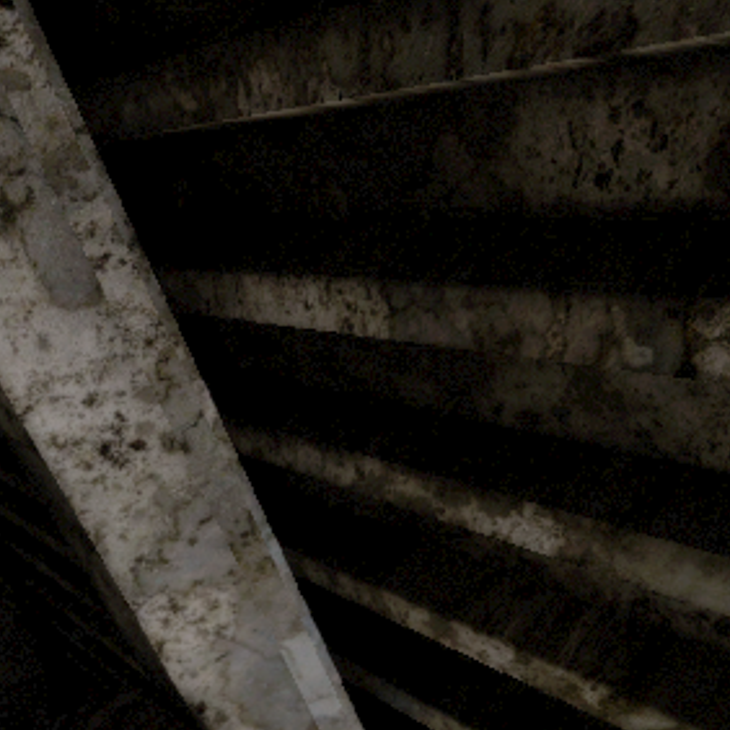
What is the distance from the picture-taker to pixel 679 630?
190 centimetres

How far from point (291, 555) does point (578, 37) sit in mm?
2150

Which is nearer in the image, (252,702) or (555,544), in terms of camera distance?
(555,544)

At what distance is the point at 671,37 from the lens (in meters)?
1.05

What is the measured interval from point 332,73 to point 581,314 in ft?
2.09

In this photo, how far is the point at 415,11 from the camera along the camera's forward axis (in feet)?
4.37

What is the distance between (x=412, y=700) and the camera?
280 centimetres

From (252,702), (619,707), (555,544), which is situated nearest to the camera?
(555,544)

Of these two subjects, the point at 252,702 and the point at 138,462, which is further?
the point at 252,702

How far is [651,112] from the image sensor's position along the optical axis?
1.30m

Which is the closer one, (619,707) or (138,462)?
(619,707)

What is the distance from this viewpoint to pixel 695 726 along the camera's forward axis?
1.76 m

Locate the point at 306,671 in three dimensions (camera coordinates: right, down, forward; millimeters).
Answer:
(-174, 974, 2647)

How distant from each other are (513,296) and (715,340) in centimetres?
38

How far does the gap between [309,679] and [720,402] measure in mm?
1713

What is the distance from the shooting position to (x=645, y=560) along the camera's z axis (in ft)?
5.26

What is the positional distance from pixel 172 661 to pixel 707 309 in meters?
1.92

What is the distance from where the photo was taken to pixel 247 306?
2.22 meters

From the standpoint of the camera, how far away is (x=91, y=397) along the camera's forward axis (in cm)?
218

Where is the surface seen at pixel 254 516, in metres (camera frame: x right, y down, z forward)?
(-0.30, 0.43, 2.39)

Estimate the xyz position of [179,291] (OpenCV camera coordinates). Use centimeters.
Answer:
(-53, -21, 245)

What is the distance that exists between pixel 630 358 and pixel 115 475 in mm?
1453

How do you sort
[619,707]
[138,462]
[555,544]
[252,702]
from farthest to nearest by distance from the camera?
[252,702] > [138,462] > [619,707] > [555,544]
